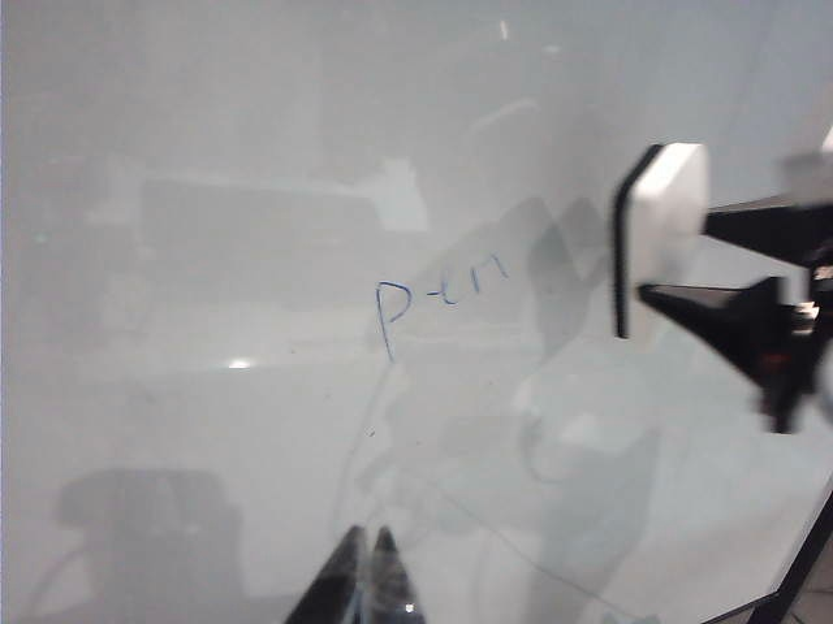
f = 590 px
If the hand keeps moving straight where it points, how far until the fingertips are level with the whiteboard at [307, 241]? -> roughly 9.2 inches
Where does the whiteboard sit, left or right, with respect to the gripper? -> left
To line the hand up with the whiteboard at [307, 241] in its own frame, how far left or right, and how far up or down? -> 2.3 inches left; 1.6 inches down
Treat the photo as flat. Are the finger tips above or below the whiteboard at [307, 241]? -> below
